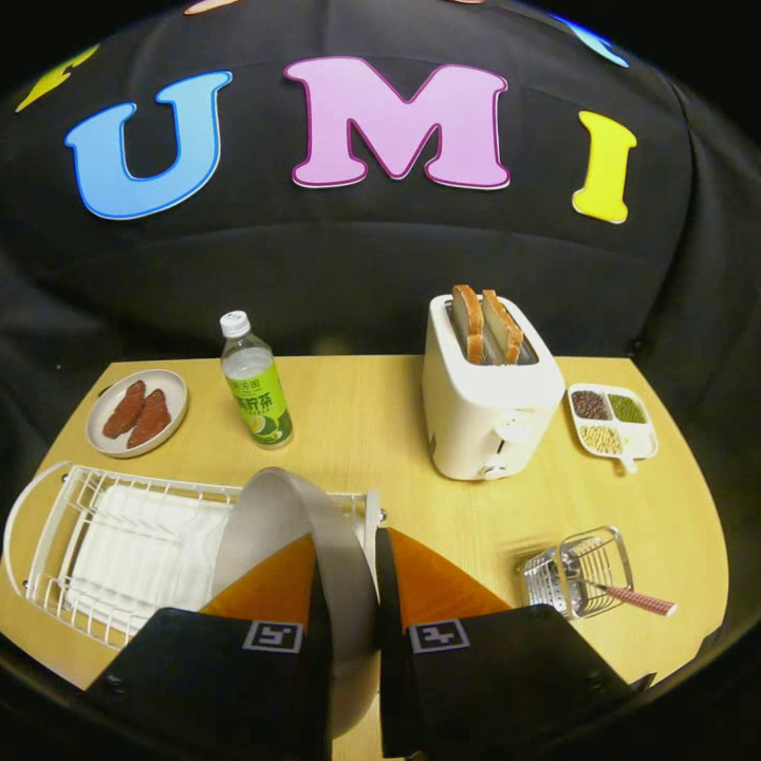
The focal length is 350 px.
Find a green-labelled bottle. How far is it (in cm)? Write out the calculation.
Location: (257, 381)
Opposite edges: (229, 387), (278, 371)
Size in the image = sqrt((278 - 229)^2 + (387 - 371)^2) = 52 px
Real size: about 5.6 cm
Depth = focal length * real size / size in the image = 350 * 5.6 / 52 = 37.7 cm
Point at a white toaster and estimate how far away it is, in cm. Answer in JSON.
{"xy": [489, 403], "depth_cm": 29.3}
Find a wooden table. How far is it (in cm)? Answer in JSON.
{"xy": [360, 423], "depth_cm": 47.6}
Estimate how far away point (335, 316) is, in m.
0.606
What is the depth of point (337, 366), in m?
0.576
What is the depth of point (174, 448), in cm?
44.0
